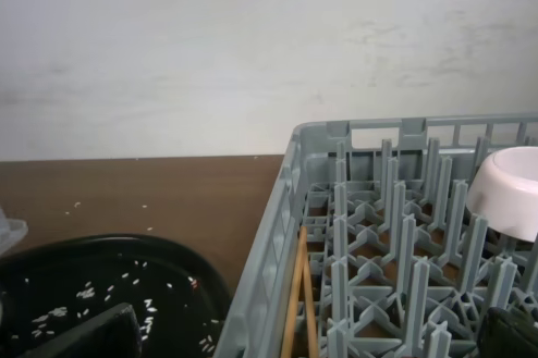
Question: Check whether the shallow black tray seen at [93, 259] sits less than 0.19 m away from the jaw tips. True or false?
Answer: false

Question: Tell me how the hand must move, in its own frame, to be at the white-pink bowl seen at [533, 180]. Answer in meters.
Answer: 0.195 m right / 0.042 m down / 0.209 m forward

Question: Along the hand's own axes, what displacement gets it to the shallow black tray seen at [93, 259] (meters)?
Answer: 0.245 m left / 0.165 m down / 0.263 m forward

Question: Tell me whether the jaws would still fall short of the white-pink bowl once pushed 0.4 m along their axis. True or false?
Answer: false

